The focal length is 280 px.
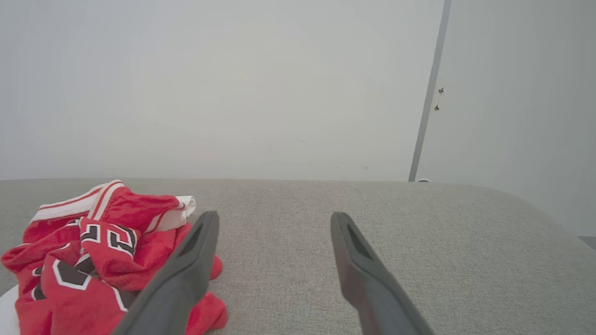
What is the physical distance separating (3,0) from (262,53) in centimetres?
53.5

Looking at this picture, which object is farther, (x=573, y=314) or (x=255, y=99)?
(x=255, y=99)

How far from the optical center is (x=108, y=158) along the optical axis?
0.645m

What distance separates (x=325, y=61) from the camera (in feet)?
1.856

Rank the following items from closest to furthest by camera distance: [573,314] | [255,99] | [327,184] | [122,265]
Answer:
[122,265], [573,314], [327,184], [255,99]

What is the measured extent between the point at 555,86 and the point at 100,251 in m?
0.817

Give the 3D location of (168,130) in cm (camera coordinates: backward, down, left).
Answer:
(-61.9, -8.4, 29.1)

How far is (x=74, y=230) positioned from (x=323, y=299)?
0.713 feet

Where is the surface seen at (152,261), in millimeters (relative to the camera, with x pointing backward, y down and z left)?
(-207, 72, 111)

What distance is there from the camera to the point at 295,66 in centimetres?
56.8

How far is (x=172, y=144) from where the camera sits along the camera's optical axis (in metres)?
0.632

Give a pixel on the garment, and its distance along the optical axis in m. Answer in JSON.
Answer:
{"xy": [82, 274], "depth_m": 0.176}

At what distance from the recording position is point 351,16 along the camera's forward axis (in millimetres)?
533

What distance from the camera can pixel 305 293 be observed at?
0.256 m

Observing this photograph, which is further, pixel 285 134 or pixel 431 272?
pixel 285 134

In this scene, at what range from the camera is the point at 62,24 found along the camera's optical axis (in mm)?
517

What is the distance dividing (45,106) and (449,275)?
32.30 inches

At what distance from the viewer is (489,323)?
0.237 metres
